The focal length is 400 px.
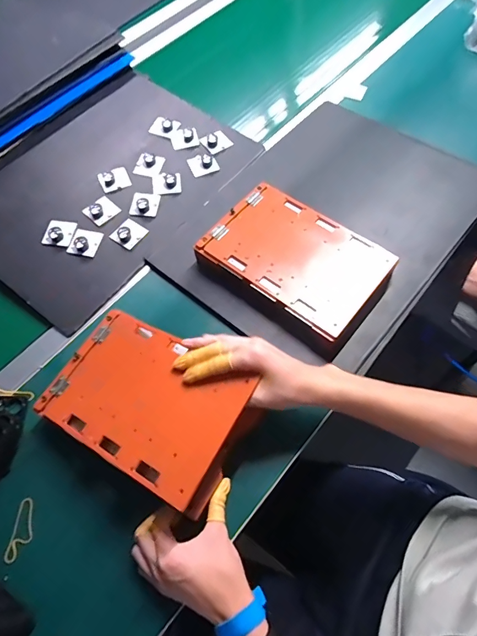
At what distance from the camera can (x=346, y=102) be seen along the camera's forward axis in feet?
2.607

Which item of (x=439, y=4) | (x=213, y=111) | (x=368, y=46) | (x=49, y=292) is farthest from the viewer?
(x=368, y=46)

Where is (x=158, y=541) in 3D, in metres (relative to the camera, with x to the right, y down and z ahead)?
(-0.083, 0.232, 0.419)

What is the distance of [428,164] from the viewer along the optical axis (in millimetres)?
679

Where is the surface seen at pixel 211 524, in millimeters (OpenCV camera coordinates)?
(-29, 224, 437)

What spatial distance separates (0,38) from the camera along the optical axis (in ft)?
2.587

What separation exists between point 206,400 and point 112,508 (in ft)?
0.633

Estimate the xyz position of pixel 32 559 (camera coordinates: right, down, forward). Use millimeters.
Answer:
(-238, 279, 466)

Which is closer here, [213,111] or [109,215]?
[109,215]

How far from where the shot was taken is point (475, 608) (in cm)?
39.3

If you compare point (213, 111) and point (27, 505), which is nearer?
point (27, 505)

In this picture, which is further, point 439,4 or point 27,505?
point 439,4

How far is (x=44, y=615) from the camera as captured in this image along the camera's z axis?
1.459 feet

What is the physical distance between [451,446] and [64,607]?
464 millimetres

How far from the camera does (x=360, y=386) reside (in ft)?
1.502

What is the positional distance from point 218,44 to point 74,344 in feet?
4.141

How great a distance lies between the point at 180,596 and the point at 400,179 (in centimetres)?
66.6

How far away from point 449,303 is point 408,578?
51.3 centimetres

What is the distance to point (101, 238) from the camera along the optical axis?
65.3cm

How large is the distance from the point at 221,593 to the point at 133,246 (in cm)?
48.7

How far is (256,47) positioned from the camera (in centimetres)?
135.3

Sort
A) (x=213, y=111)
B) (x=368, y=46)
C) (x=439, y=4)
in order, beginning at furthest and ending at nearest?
(x=368, y=46)
(x=213, y=111)
(x=439, y=4)

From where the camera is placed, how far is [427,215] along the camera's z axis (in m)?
0.634
